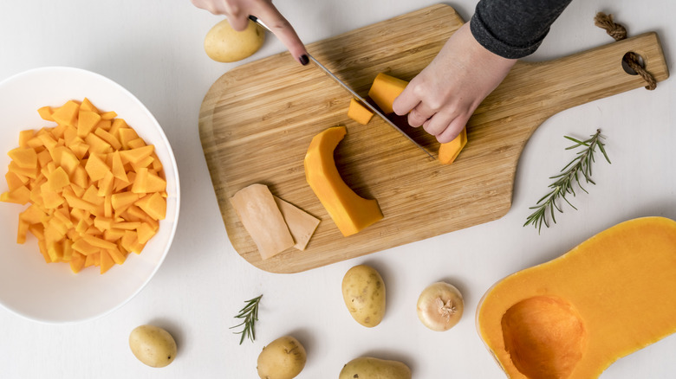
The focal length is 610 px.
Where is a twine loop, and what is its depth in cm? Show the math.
Pixel: (628, 56)
Edges: (599, 12), (654, 88)
Apparent size = sqrt((654 - 599)^2 + (88 - 12)^2) = 94 px
Physical size ≈ 9.5 cm
Depth = focal length * physical size / apparent size = 610 * 9.5 / 94 = 61.6 cm
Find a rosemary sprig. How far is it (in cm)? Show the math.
Pixel: (568, 180)
Edges: (534, 226), (601, 134)
Apparent size = sqrt((601 - 534)^2 + (226 - 134)^2) = 114 px
Physical size ≈ 11.7 cm
Depth = focal length * physical size / apparent size = 610 * 11.7 / 114 = 62.6 cm
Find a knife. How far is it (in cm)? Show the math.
Pixel: (351, 92)
Edges: (250, 16), (432, 156)
Apparent size = sqrt((432 - 250)^2 + (156 - 16)^2) = 230 px
Physical size ≈ 22.5 cm
Depth = focal length * physical size / apparent size = 610 * 22.5 / 230 = 59.7 cm
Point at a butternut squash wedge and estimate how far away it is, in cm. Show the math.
Pixel: (335, 187)
Edges: (314, 137), (359, 230)
Apparent size = sqrt((359 - 314)^2 + (230 - 137)^2) = 103 px
Physical size ≈ 10.3 cm
Depth = focal length * physical size / apparent size = 610 * 10.3 / 103 = 61.0 cm
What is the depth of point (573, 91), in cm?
61.9
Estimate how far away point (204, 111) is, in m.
0.637
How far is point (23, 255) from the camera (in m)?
0.611
